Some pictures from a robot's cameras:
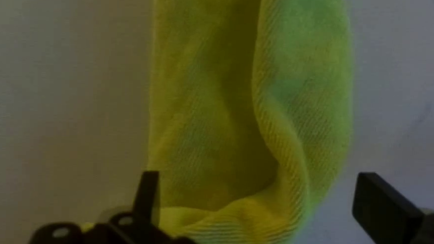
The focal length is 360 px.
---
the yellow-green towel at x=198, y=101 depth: 19.7 cm
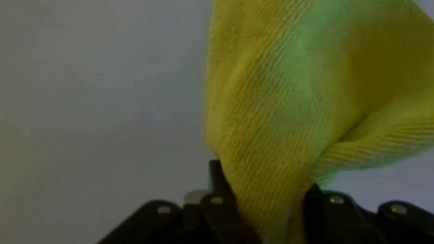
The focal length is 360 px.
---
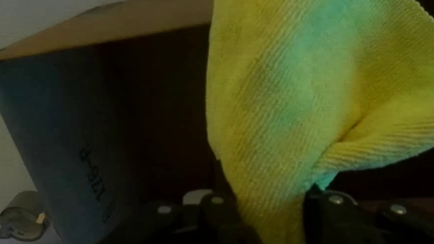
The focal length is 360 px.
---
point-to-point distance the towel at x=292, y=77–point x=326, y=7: 3.2 cm
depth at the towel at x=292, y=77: 13.9 cm
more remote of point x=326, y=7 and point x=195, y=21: Point x=195, y=21
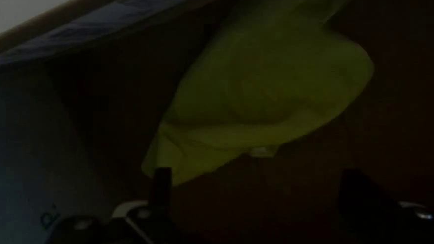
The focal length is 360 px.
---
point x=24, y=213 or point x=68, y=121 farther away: Point x=68, y=121
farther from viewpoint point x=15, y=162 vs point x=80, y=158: Point x=80, y=158
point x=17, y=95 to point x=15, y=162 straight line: 6.6 cm
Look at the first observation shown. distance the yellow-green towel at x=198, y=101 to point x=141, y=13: 7.0 cm
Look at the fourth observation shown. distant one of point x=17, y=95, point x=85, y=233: Point x=17, y=95
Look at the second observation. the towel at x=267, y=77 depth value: 14.1 cm
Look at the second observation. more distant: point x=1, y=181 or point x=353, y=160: Point x=1, y=181
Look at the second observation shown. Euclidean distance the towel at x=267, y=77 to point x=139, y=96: 17.9 cm
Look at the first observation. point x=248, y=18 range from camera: 19.9 cm
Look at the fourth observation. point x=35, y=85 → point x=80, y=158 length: 8.8 cm
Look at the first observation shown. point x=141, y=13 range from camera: 22.1 cm
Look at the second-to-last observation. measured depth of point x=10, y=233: 67.9 cm
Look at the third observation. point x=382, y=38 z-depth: 16.5 cm
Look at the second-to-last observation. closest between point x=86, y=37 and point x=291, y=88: Point x=291, y=88
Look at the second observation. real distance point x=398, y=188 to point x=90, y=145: 25.5 cm
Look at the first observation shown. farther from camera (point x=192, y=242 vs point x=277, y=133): Point x=277, y=133
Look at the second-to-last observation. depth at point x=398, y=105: 15.6 cm
